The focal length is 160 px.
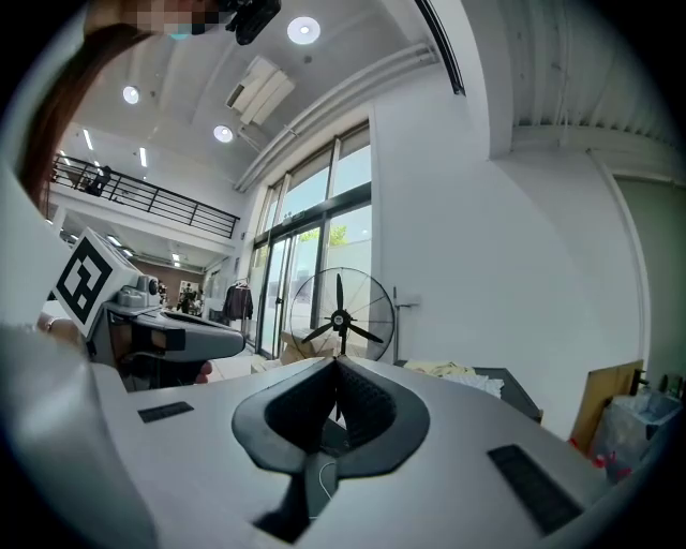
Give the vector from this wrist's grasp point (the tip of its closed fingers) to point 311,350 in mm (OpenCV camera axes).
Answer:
(-249, 622, 1280)

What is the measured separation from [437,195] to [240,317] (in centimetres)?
359.9

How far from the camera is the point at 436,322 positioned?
1017 millimetres

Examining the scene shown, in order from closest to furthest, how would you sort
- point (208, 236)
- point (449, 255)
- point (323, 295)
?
point (449, 255) < point (323, 295) < point (208, 236)

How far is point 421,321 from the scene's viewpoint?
3.550 feet

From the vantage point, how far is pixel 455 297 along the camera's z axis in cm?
97.4

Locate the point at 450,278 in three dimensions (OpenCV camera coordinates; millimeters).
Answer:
(788, 16, 1015)

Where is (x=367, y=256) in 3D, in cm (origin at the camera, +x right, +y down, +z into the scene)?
(32.5, -22.6, 187.7)

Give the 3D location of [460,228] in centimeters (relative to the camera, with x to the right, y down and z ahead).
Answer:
(90.1, -35.1, 101.7)

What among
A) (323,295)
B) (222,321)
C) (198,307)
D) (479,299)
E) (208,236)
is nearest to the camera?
(479,299)

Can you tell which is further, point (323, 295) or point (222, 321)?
point (222, 321)

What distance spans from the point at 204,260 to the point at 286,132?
4842 millimetres

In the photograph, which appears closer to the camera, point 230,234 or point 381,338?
point 381,338

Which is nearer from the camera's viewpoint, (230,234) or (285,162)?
(285,162)

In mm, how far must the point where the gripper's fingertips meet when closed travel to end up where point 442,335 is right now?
1183

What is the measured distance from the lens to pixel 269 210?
3.937 m

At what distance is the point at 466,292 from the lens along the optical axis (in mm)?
931

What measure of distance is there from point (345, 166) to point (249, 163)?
3630mm

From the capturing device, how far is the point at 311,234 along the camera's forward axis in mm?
2581

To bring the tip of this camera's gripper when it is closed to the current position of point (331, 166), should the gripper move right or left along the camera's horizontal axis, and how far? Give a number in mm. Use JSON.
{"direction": "left", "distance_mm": 129}

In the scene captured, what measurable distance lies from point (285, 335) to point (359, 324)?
34.05 inches

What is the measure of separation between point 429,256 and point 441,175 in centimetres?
77.3

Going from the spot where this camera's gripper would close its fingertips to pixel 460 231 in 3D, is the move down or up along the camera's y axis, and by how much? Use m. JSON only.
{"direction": "up", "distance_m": 0.387}

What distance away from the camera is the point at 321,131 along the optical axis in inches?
101.54

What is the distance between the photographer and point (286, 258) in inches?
111.21

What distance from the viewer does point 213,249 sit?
380.3 cm

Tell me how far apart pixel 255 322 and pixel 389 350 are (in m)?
2.952
